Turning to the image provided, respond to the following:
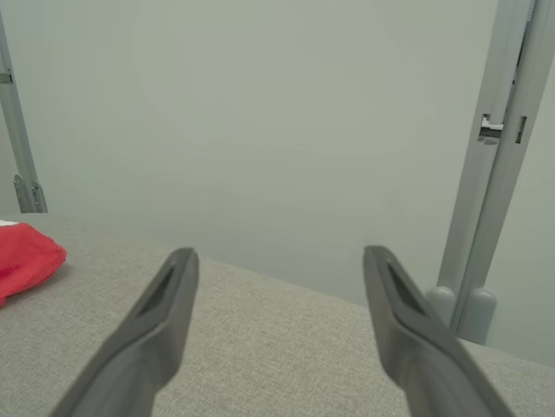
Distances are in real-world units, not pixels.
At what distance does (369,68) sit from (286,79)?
12.4 cm

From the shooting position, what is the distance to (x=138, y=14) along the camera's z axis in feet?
2.325

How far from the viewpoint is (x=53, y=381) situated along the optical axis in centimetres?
27.4

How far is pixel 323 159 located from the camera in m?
0.647

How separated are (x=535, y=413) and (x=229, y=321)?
0.230 meters

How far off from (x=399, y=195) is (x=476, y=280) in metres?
0.170

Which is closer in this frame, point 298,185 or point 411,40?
point 411,40

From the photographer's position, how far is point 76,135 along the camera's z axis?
884 millimetres

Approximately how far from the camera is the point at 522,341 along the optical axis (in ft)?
2.036

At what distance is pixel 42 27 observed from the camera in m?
0.818

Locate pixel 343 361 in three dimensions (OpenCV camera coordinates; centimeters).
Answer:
(5.0, 11.5, 31.0)

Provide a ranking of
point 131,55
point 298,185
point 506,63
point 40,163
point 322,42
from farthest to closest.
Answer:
point 40,163
point 131,55
point 298,185
point 322,42
point 506,63

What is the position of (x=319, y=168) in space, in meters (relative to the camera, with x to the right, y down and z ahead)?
(0.066, -0.060, 0.656)

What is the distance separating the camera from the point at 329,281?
720 millimetres

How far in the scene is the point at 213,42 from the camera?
66.3 centimetres

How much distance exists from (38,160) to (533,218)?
1.003m

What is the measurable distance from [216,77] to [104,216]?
1.471ft

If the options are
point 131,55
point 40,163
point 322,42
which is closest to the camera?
point 322,42

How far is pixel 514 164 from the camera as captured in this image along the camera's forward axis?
1.794ft

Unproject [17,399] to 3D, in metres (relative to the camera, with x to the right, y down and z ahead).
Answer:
(-0.171, 0.125, 0.260)

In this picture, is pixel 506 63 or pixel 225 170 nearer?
pixel 506 63

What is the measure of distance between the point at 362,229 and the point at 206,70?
360 millimetres

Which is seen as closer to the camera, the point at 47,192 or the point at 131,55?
the point at 131,55
